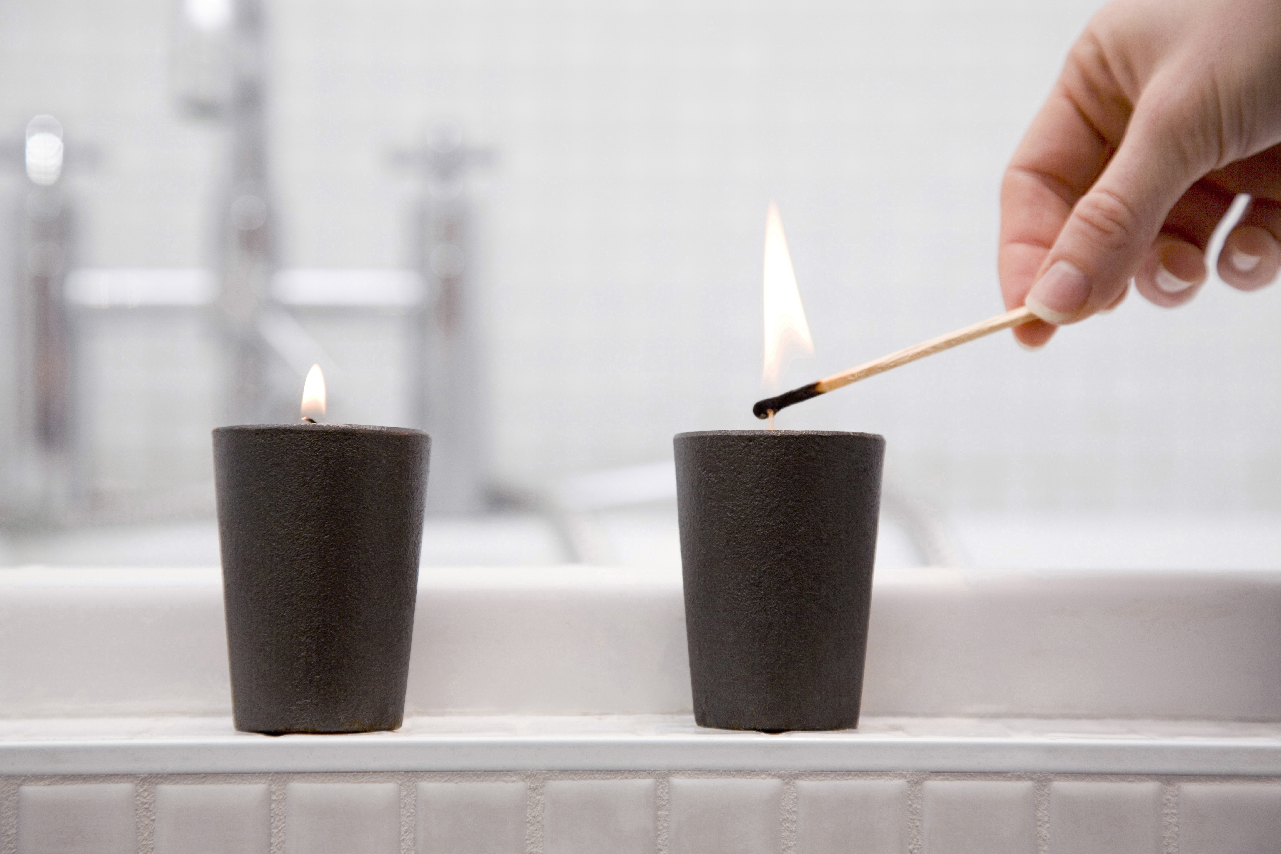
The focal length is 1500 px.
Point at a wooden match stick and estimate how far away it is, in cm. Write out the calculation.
Pixel: (893, 360)
Edge pixels: (752, 411), (1029, 311)
Apparent span = √((1029 - 752)² + (411 - 311)²) = 294 px
Physical span ≈ 6.0 cm
Distance from the camera = focal length × physical span / apparent span = 1500 × 6.0 / 294 = 30.6 cm
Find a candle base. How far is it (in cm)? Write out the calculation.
Pixel: (319, 572)
Edge pixels: (317, 731), (322, 424)
Apparent span = √((322 - 317)² + (731 - 424)²) = 307 px
Physical span ≈ 6.0 cm
Distance from the camera = focal length × physical span / apparent span = 1500 × 6.0 / 307 = 29.3 cm
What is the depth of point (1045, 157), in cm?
40.8
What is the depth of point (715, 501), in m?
0.299
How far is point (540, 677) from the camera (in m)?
0.326
